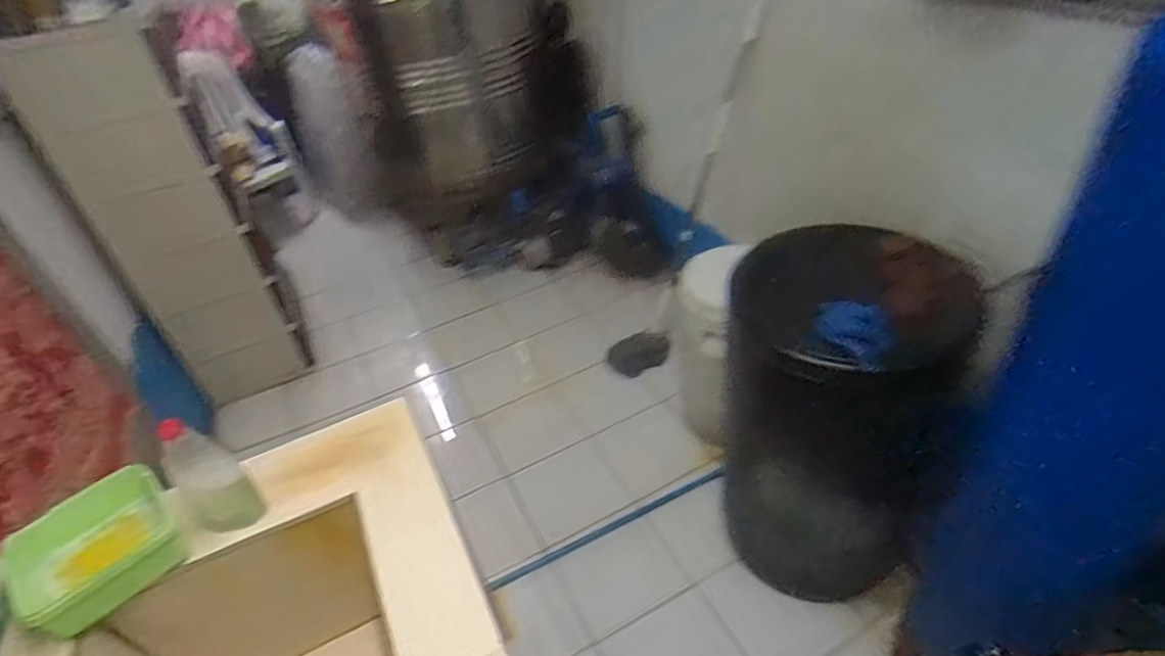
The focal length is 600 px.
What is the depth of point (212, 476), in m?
0.861
